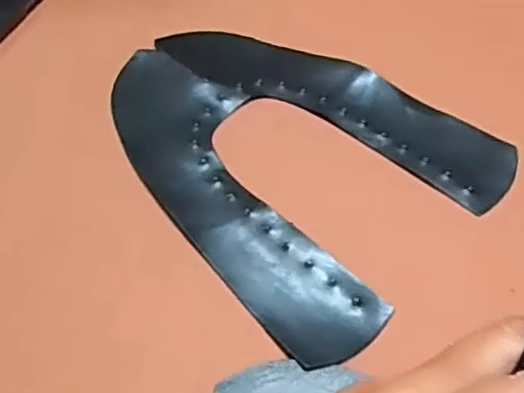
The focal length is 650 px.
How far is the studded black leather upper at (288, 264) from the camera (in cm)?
48.1
